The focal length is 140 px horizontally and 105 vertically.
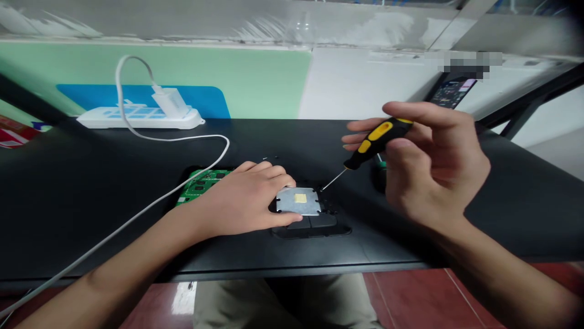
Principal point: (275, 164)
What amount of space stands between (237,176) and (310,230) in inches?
5.20

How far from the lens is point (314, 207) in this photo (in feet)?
0.680

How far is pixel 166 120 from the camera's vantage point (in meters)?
0.314

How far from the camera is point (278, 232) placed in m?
0.186

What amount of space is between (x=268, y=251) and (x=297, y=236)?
42 millimetres

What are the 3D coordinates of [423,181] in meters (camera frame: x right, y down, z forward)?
(0.103, 0.016, 0.101)

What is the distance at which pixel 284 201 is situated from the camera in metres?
0.205

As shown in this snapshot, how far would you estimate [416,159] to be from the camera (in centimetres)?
9.7

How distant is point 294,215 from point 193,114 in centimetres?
35.8

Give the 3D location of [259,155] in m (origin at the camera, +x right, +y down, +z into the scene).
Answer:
(-0.031, -0.023, 0.286)

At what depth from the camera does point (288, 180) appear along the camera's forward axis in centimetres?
18.7

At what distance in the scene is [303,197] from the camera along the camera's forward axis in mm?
211

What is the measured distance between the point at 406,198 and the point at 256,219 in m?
0.133

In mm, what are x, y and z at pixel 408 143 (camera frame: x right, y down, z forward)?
(100, -20, 109)

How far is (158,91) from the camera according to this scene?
0.267 m

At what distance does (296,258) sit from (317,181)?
13.7 centimetres

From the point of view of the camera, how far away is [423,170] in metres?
0.099
